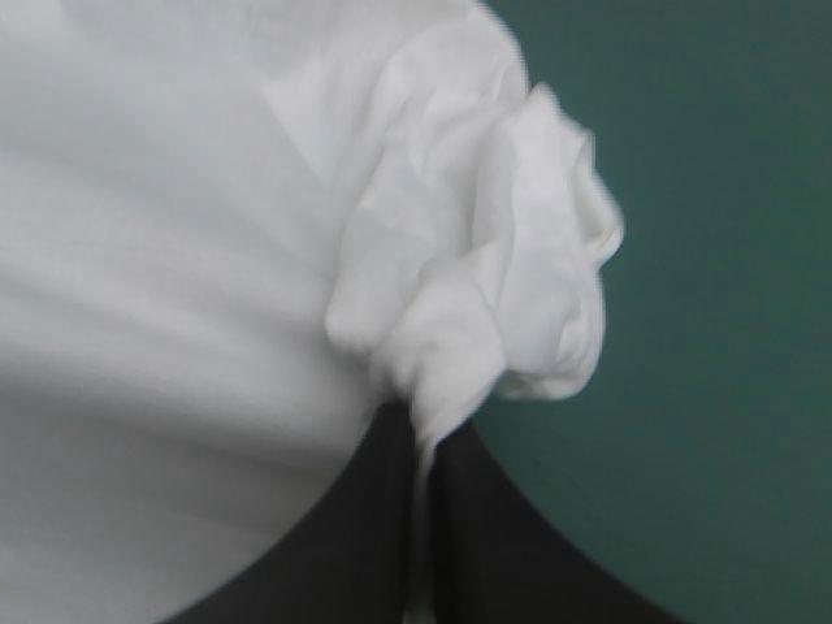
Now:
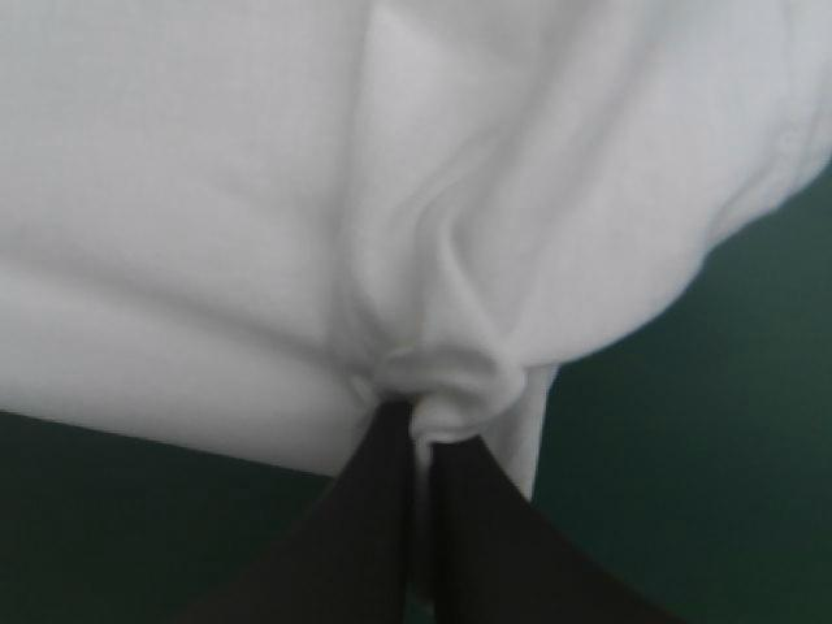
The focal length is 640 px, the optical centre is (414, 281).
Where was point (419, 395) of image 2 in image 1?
moved
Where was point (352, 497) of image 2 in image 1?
on the gripper
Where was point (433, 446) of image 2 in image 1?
on the gripper
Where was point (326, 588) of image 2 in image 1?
on the gripper
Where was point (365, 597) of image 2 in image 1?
on the gripper
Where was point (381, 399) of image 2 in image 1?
on the gripper
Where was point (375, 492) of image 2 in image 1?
on the gripper
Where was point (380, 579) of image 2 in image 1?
on the gripper
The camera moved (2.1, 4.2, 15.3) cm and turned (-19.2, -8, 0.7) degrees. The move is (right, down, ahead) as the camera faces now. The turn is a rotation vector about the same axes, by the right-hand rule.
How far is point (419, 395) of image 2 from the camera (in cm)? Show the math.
Same point in image 1: it moved, so can't triangulate
Depth ≈ 11.5 cm
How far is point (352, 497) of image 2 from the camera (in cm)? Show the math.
Same point in image 1: it moves with the camera, so can't triangulate
Depth ≈ 8.5 cm
